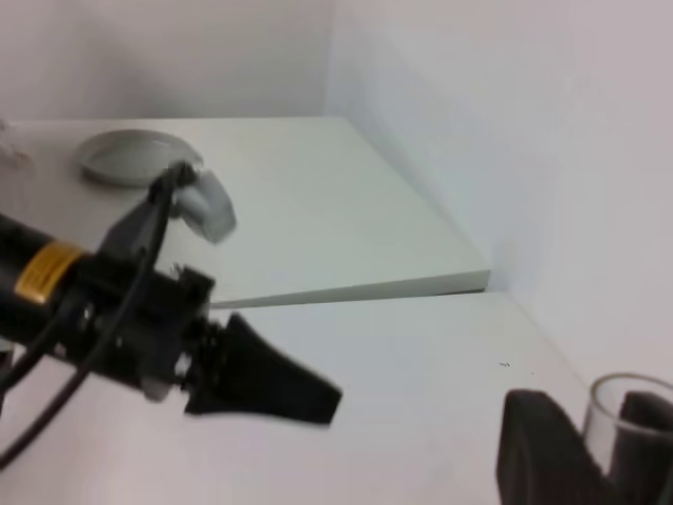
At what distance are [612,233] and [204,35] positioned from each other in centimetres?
107.7

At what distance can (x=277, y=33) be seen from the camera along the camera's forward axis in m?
1.486

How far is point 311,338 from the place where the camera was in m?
0.763

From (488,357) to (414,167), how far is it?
0.477 m

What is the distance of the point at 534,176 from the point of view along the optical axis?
0.811m

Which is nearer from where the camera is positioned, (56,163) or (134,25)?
(56,163)

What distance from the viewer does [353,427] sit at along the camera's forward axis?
2.130 feet

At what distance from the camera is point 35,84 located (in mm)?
1433

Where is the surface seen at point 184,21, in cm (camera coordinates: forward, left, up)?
(142.2, 31.0, 55.1)

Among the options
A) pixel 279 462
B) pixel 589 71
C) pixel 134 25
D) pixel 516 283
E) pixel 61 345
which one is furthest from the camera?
pixel 134 25

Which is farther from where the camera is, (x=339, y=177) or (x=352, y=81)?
(x=352, y=81)

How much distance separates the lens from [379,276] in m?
0.906

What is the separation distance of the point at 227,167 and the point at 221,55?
0.457m

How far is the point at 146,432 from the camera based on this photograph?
619 mm

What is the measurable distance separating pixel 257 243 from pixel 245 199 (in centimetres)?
14.3

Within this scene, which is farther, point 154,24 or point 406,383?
point 154,24

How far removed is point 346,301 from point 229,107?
0.858m

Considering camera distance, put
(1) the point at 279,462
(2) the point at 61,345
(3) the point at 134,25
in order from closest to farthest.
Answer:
(2) the point at 61,345
(1) the point at 279,462
(3) the point at 134,25

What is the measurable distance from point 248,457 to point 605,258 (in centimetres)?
43.0

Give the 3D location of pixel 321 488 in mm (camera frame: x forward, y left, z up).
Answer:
(584, 3, -198)

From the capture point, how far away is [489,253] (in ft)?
3.068

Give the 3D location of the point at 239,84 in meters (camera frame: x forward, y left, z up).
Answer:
(1.540, 0.206, 0.447)

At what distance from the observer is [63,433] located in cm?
60.8
